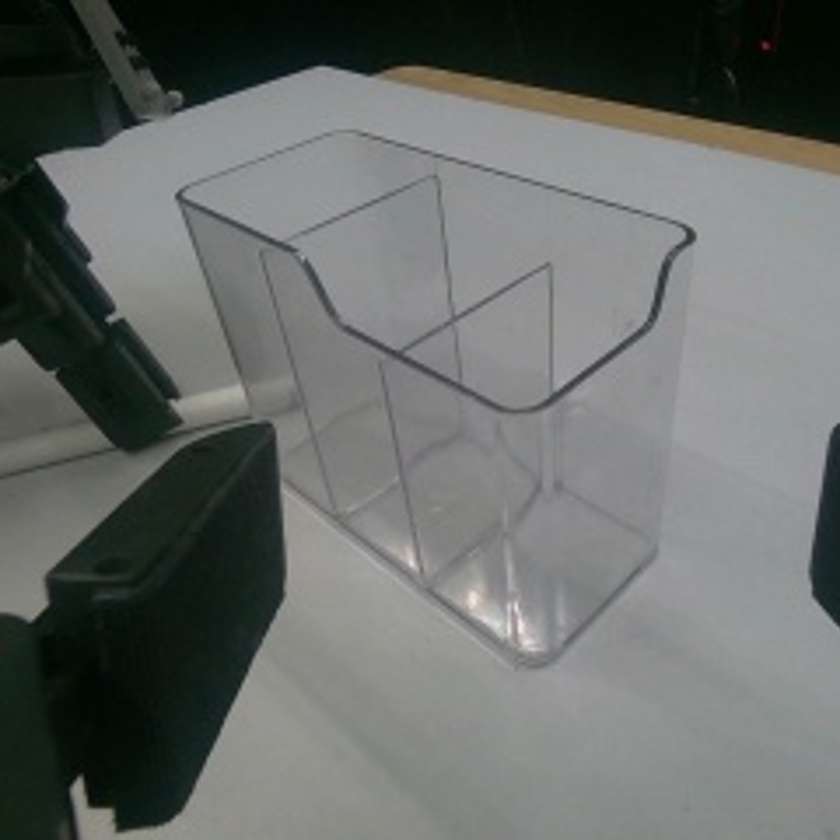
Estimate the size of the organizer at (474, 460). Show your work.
True size ≈ 12.8 cm
Edges: (230, 339), (664, 461)
Size in the image = √((664 − 230)² + (461 − 339)²) = 451 px
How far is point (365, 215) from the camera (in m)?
0.20
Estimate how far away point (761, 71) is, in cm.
198.1
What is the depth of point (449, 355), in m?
0.19
